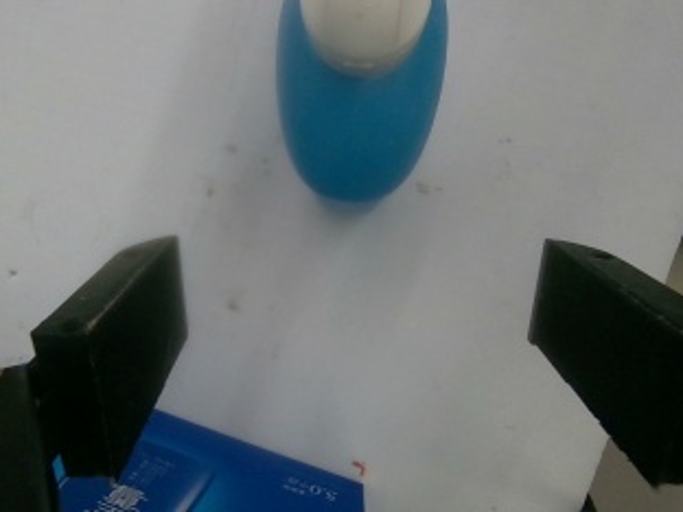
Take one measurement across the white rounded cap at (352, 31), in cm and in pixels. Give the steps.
Physical span ~ 2.8 cm
Opposite edges: (309, 31), (421, 31)
Span in the image = 421 - 309 = 112 px
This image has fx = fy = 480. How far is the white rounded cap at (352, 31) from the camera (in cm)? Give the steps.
Distance from the camera = focal length * physical span / span in the image = 480 * 2.8 / 112 = 12.0 cm
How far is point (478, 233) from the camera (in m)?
0.302
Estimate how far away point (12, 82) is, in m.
0.318
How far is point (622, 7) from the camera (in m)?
0.288
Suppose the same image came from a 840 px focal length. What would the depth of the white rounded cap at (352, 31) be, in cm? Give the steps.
Distance from the camera = focal length * physical span / span in the image = 840 * 2.8 / 112 = 21.0 cm
